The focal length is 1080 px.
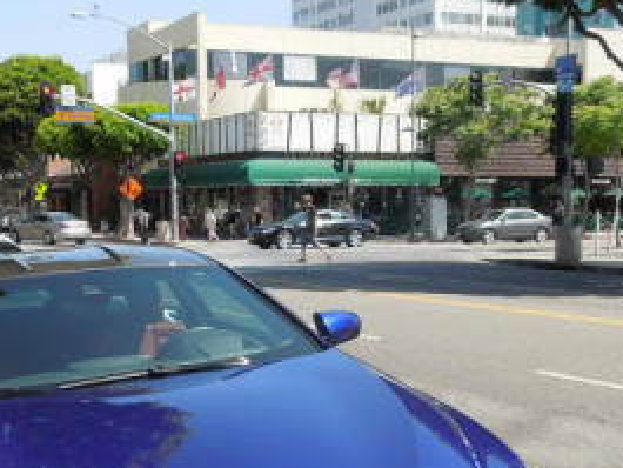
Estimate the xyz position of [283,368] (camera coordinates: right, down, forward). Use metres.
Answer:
(-0.10, 0.49, 3.91)

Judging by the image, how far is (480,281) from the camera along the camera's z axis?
76.4 feet

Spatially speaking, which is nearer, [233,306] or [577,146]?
[233,306]

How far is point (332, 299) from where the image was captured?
1866 centimetres

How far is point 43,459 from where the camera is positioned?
9.92 feet

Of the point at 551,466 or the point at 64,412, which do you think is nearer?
the point at 64,412

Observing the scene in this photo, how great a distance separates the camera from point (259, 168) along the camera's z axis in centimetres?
5719

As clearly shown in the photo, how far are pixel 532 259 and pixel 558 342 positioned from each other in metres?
19.9

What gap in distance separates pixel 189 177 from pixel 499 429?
2262 inches

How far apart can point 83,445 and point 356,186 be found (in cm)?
5657

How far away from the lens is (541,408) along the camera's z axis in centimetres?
832

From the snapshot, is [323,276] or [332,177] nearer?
[323,276]

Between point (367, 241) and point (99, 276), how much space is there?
50301 mm

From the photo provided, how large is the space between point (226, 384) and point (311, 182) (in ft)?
180

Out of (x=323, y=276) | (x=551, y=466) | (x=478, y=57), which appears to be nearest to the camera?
(x=551, y=466)

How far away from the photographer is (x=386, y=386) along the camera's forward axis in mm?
3782

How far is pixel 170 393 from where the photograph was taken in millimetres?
3604

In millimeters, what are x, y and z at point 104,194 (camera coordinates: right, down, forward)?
(-13696, -2551, 73430)

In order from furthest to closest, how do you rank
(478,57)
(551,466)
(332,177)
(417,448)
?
(478,57), (332,177), (551,466), (417,448)

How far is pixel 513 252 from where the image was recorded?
40.6m

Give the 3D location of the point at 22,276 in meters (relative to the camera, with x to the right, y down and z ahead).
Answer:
(-1.19, 0.18, 4.52)

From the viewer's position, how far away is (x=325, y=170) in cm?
5880

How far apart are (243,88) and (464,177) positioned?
544 inches
